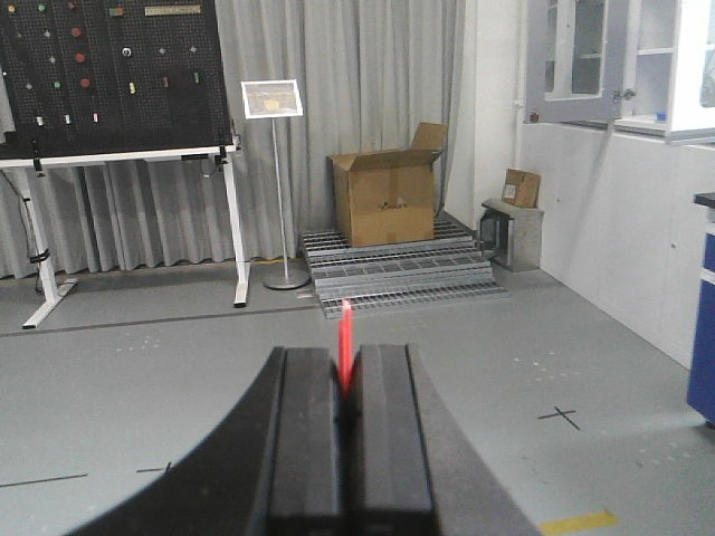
**Question:** I need to know: is the point at (581, 436) nearer the camera than the point at (356, 252) is?
(A) No
(B) Yes
**Answer:** B

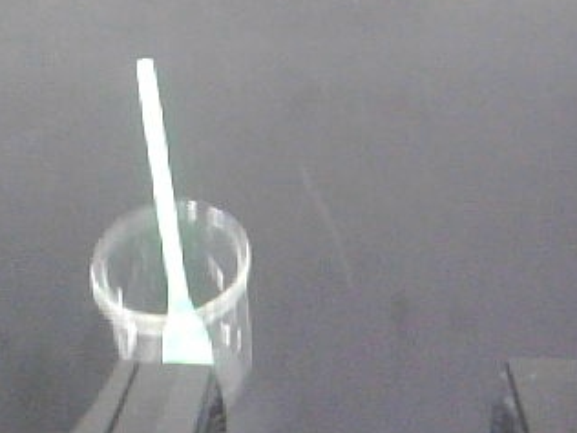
**Question:** I need to know: is the point at (335, 31) nearer the camera than the point at (437, 302) is?
(A) Yes
(B) No
**Answer:** B

